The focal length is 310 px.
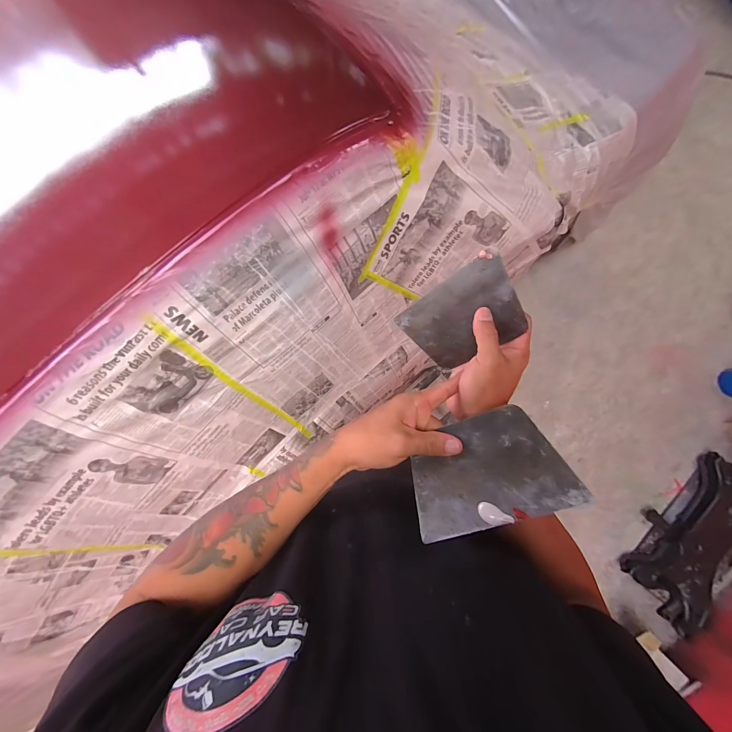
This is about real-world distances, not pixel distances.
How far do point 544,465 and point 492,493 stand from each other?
5.0cm

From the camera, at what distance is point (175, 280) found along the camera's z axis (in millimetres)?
556

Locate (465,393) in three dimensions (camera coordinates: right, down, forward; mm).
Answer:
(103, 29, 321)

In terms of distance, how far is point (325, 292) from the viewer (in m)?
0.705

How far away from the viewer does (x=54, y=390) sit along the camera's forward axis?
20.95 inches

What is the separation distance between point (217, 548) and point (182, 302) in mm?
452

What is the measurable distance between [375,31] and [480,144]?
0.399m

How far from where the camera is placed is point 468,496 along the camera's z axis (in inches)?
11.05

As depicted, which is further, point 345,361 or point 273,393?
point 345,361

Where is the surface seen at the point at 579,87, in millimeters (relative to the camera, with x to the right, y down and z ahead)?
(740, -966, 1069)

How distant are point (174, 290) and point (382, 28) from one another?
2.841ft

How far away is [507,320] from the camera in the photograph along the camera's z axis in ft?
1.061

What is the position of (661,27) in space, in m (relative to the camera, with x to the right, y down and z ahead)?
(1.162, -1.332, 1.213)

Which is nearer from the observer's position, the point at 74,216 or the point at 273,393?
the point at 273,393

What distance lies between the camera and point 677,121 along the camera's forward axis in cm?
115.5

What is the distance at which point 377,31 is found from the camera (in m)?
0.780

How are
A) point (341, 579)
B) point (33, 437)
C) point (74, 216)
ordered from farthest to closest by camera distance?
point (74, 216), point (33, 437), point (341, 579)

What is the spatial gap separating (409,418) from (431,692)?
0.189 m

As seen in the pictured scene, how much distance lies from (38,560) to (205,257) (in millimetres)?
746

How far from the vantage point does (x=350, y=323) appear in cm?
80.7

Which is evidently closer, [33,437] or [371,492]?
[371,492]

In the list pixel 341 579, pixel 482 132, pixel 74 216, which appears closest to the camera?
pixel 341 579

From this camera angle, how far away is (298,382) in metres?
0.807
